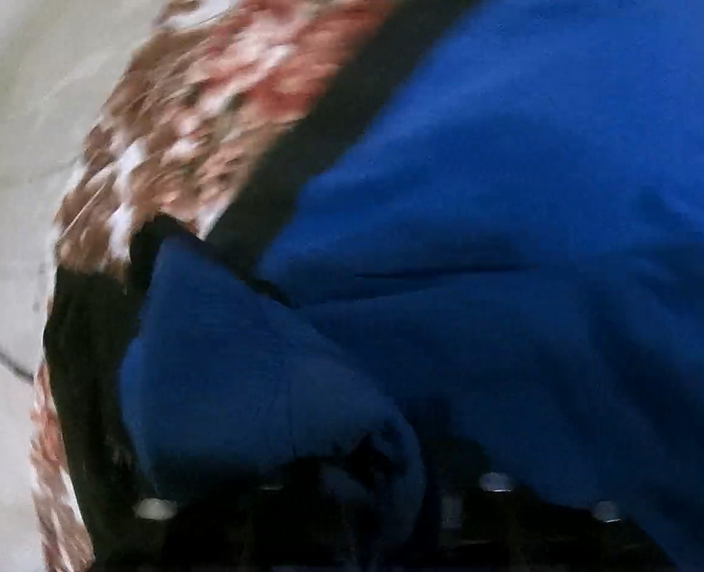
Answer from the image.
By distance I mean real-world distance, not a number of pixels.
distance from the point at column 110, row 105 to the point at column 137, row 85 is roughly 7.5 cm
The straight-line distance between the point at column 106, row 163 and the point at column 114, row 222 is 11.6 cm.
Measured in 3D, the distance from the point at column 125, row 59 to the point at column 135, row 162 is 20.9 cm.
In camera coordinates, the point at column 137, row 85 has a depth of 39.7 cm.
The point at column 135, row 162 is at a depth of 39.8 cm.
